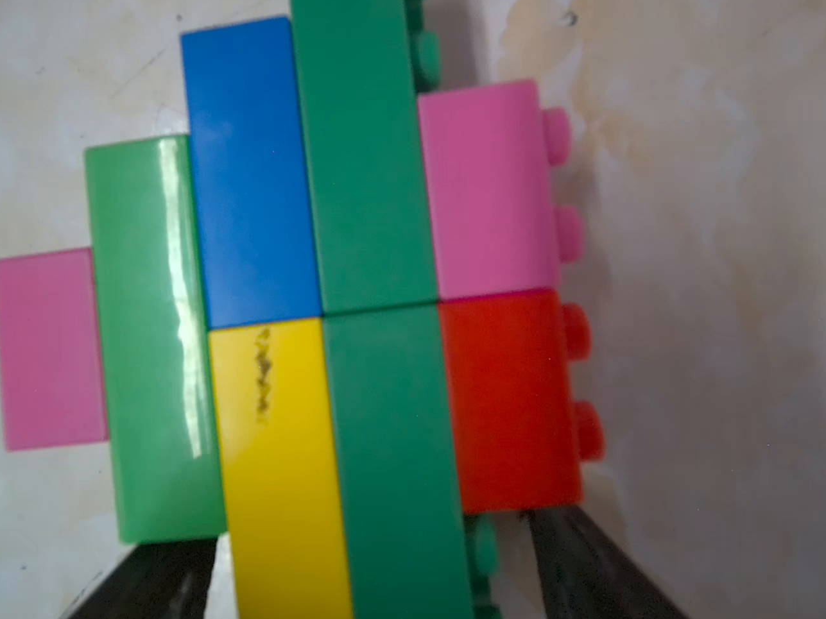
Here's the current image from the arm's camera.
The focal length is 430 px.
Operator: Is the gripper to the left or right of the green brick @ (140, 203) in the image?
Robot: Right.
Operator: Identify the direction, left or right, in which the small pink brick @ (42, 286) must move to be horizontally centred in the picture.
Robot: Right.
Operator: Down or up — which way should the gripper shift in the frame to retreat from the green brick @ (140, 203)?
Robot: Down.
